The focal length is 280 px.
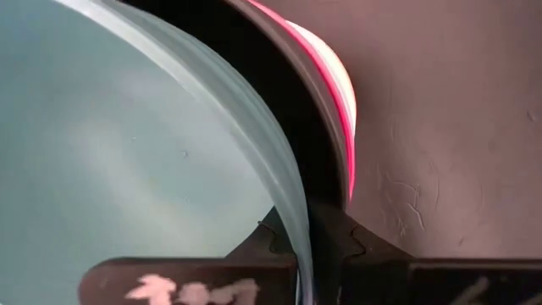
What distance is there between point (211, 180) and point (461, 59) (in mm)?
242

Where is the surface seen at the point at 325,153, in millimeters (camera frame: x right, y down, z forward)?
(21, 0, 106)

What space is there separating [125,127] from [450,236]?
321mm

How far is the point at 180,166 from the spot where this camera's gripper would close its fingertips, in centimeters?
5.9

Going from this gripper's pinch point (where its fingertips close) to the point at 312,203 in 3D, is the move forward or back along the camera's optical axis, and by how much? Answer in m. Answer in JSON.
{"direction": "back", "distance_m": 0.019}

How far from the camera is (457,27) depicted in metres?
0.232

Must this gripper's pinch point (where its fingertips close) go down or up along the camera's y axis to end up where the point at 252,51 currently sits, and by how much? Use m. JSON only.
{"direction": "up", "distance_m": 0.054}

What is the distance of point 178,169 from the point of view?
0.131 m

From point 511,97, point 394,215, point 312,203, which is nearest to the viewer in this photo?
point 312,203

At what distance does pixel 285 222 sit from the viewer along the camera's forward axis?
7.5 centimetres

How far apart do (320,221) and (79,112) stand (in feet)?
0.386

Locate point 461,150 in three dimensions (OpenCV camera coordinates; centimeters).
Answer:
(18.1, -0.4, 26.1)

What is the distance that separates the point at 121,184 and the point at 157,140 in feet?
0.105

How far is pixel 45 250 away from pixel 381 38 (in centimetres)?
28.4

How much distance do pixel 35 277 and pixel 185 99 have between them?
111mm

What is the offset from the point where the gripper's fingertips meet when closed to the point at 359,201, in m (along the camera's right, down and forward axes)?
(0.087, 0.034, 0.197)

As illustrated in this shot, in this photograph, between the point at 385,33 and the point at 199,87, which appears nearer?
the point at 199,87

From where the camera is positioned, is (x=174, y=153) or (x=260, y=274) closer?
(x=260, y=274)

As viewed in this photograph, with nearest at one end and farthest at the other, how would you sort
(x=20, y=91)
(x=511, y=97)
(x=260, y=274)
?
1. (x=260, y=274)
2. (x=20, y=91)
3. (x=511, y=97)

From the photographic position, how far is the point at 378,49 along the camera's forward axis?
0.253m

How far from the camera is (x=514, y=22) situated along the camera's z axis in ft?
0.725

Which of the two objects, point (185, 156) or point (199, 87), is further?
point (185, 156)

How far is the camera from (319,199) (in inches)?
3.79

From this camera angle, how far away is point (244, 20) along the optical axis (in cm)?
9.1

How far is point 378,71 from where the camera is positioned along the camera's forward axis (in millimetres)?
259

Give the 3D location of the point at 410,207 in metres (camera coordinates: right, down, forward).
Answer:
(0.148, 0.056, 0.292)

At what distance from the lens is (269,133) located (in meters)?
0.089
